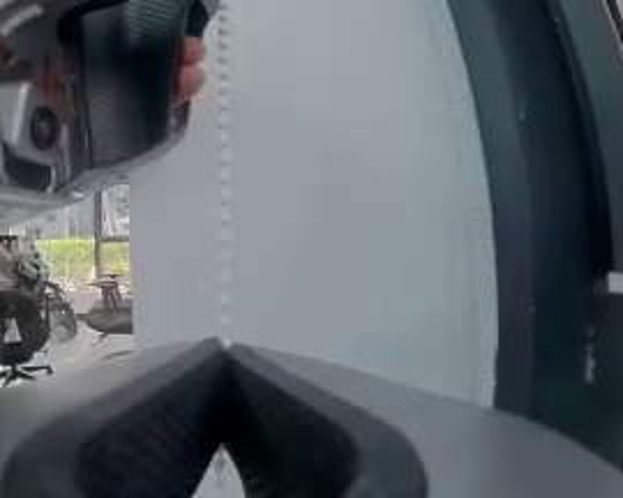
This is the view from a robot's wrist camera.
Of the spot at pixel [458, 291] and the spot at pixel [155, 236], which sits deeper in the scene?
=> the spot at pixel [458, 291]
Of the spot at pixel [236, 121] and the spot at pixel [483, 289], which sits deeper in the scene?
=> the spot at pixel [483, 289]
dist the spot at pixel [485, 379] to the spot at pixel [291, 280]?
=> 5.8 in
